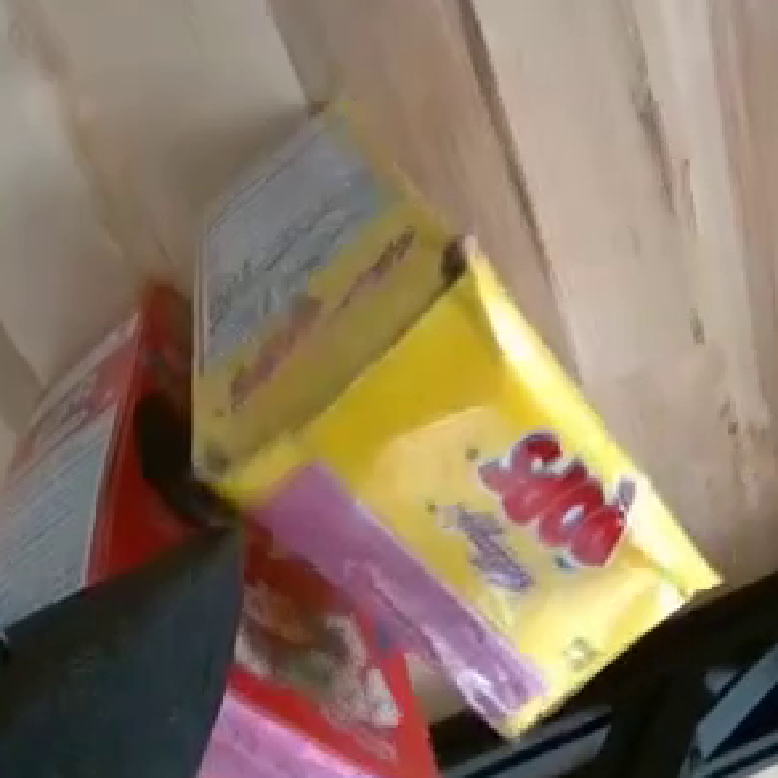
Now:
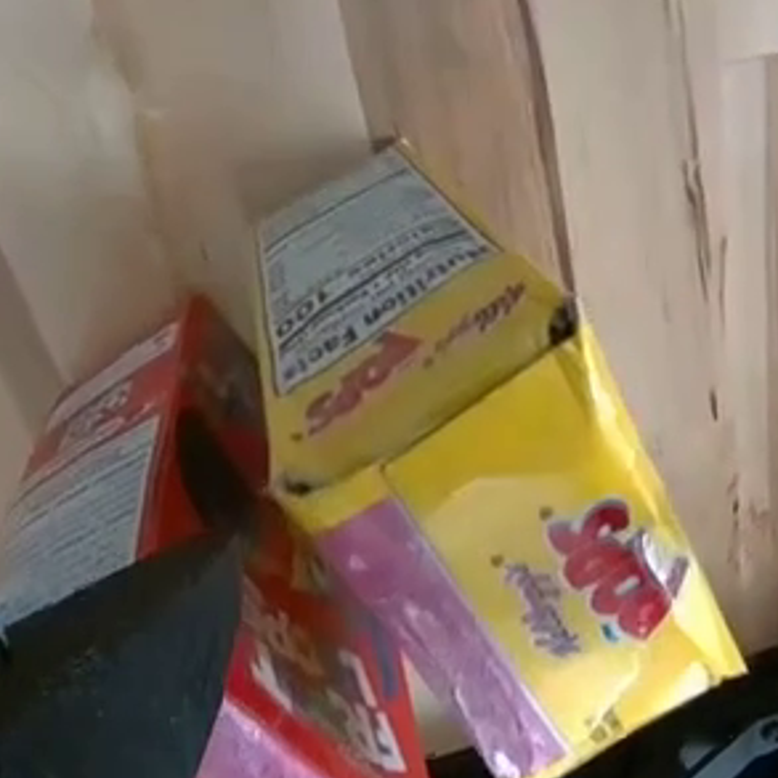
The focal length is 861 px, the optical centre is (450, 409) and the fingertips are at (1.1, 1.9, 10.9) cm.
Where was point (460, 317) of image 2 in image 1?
[359, 271]
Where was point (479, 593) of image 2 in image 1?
[419, 540]
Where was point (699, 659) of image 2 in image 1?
[666, 578]
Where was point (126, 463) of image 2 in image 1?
[86, 452]
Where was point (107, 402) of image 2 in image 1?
[75, 397]
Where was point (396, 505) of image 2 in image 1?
[320, 465]
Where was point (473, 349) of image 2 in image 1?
[373, 301]
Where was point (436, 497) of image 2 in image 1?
[359, 453]
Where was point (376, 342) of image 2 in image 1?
[287, 308]
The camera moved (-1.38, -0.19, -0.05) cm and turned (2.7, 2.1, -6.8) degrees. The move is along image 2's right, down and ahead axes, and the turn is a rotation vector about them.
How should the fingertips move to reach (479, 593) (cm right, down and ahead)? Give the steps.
Match in image 1: (419, 540)
Lens distortion: small
With the camera's turn undone = (419, 540) rotated by (-2.7, -2.1, 6.8) degrees = (369, 576)
Disparity in x = 369 - 479 = -110 px
Pixels from centre = 369 - 450 = -81 px
Depth = (focal length * move right - pixels from centre * move ahead) / disparity = (861 * (-1.38) - (-81) * (-0.05)) / (-110) = (-1188.18 - 4.05) / (-110) = -1192.23 / (-110) = 10.8 cm
Right of the camera = (x - centre x) * depth / focal length = (479 - 450) * 10.8 / 861 = 0.4 cm
Down from the camera = (y - centre y) * depth / focal length = (593 - 409) * 10.8 / 861 = 2.3 cm
From the fingertips = (right, down, depth) - fingertips = (0.4, 2.3, 10.8) - (1.1, 1.9, 10.9) = (-0.7, 0.4, -0.1) cm
If I closed now, would that point be between the fingertips? yes
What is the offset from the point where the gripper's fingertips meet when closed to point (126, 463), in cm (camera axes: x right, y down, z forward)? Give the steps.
Match in image 1: (86, 452)
Lens distortion: small
With the camera's turn undone = (86, 452) rotated by (-2.7, -2.1, 6.8) degrees = (42, 448)
Disparity in x = 42 - 126 = -84 px
Pixels from centre = 42 - 450 = -408 px
Depth = (focal length * move right - pixels from centre * move ahead) / disparity = (861 * (-1.38) - (-408) * (-0.05)) / (-84) = (-1188.18 - 20.4) / (-84) = -1208.58 / (-84) = 14.4 cm
Right of the camera = (x - centre x) * depth / focal length = (126 - 450) * 14.4 / 861 = -5.4 cm
Down from the camera = (y - centre y) * depth / focal length = (463 - 409) * 14.4 / 861 = 0.9 cm
From the fingertips = (right, down, depth) - fingertips = (-5.4, 0.9, 14.4) - (1.1, 1.9, 10.9) = (-6.5, -1.0, 3.5) cm
If I closed now, would that point be between the fingertips? no
